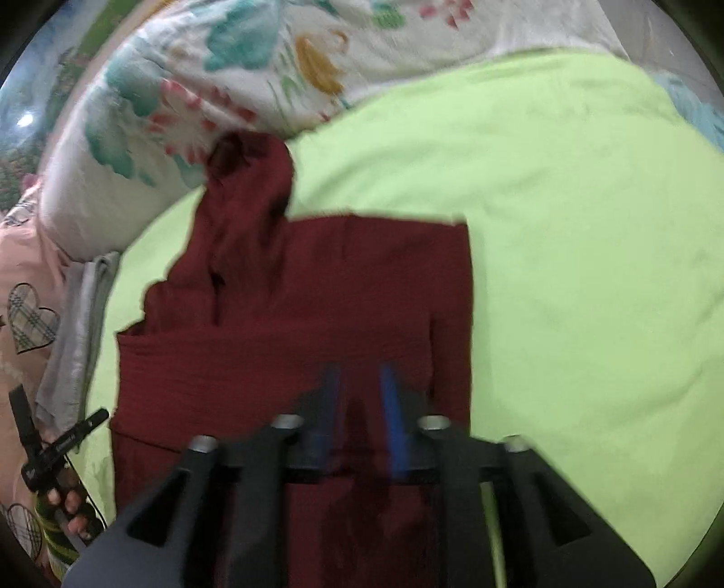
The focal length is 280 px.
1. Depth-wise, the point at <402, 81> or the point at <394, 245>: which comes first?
The closer one is the point at <394, 245>.
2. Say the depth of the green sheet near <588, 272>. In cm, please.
12.3 centimetres from the camera.
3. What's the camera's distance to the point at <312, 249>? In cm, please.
Estimated at 22.8 centimetres.
